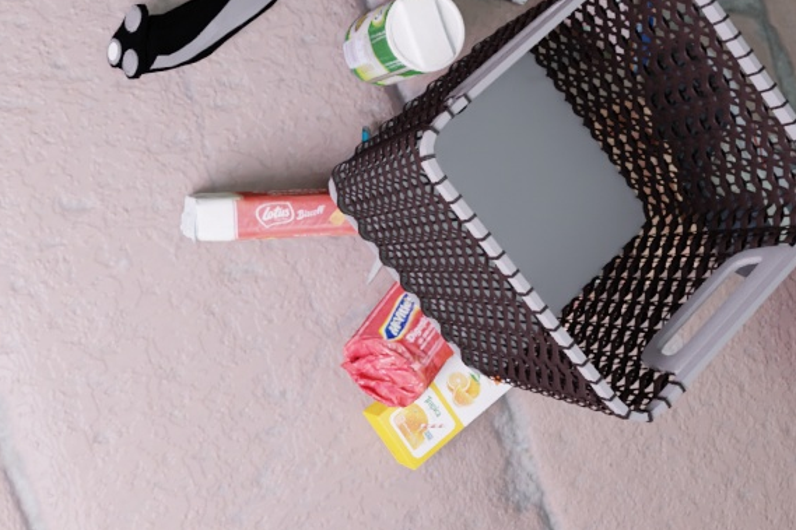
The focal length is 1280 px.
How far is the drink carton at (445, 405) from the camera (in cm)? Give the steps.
Edges: (394, 458), (490, 377)
Physical size: about 11.0 cm
Size in the image = sqrt((490 - 394)^2 + (458 - 377)^2) = 126 px
Depth = focal length * physical size / size in the image = 1280 * 11.0 / 126 = 111.7 cm
